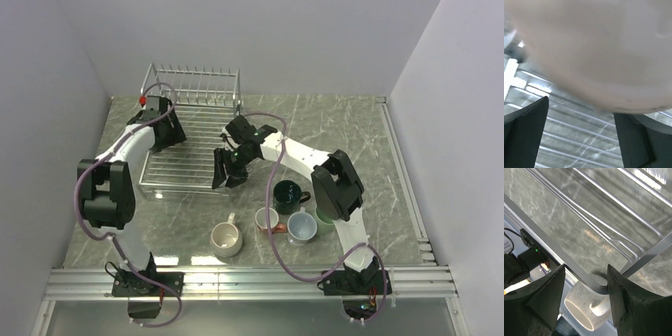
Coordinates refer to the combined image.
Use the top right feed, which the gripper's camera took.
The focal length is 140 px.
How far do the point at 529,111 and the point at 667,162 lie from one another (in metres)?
0.09

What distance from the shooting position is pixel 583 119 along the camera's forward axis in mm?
243

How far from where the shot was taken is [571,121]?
9.44 inches

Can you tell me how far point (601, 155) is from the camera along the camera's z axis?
269 millimetres

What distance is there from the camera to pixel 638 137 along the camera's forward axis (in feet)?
0.26

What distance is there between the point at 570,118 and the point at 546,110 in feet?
0.34

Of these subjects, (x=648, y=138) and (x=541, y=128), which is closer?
(x=648, y=138)

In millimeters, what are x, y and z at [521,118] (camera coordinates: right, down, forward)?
(-44, 23, 90)

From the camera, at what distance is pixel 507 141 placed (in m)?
0.07

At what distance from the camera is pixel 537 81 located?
214mm

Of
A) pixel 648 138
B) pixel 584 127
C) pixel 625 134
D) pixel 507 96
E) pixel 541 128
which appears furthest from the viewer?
pixel 584 127

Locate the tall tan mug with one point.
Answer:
(607, 52)

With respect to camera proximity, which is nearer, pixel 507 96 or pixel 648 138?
pixel 648 138

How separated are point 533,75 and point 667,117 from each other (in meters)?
0.26

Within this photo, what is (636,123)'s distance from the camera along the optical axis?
0.08m

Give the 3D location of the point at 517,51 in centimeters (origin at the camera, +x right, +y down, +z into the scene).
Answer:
(-10.3, -4.7, 19.8)

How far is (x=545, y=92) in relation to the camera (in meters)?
0.22

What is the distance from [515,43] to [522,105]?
97 millimetres
